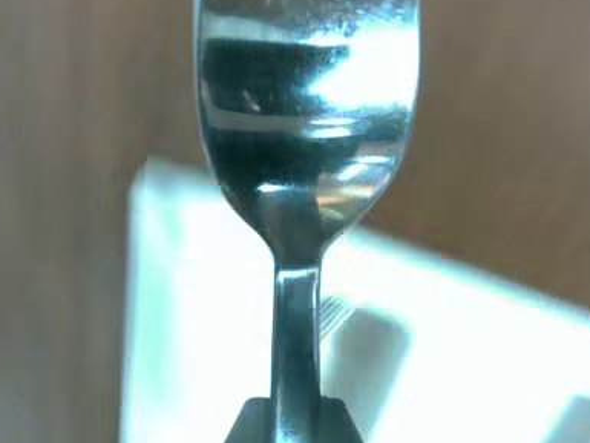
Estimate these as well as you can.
For pixel column 494, row 57 versus pixel column 373, row 437, the deeper object is pixel column 373, row 437.
When pixel column 72, row 120 and pixel column 301, row 26 are compared by camera distance, the farther is pixel column 72, row 120.
The scene depth at pixel column 242, row 272 is 238 millimeters.
The z-distance from the camera to pixel column 169, row 28 is 217 millimeters.
Looking through the camera, pixel column 573, row 360 is about 207 millimeters away.
